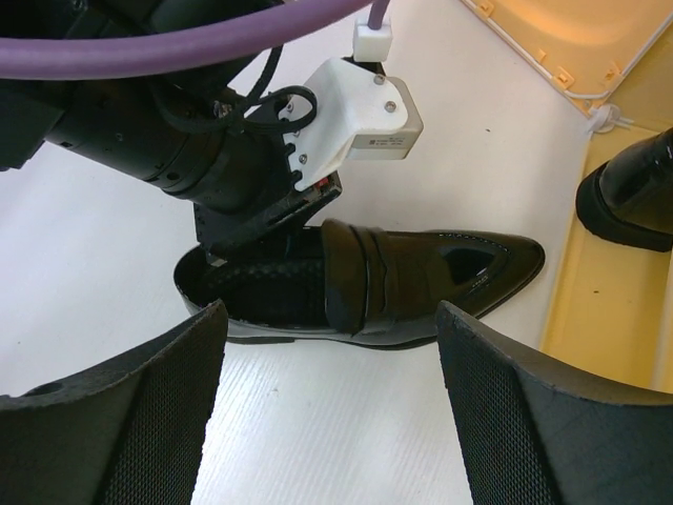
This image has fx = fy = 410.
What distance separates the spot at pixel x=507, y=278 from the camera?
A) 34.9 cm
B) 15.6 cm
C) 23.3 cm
A
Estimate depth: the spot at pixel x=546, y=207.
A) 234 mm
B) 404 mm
B
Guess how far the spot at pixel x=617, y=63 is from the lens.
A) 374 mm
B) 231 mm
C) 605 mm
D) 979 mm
A
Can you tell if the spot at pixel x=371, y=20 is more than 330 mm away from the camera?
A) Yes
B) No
B
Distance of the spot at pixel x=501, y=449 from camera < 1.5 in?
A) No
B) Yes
A
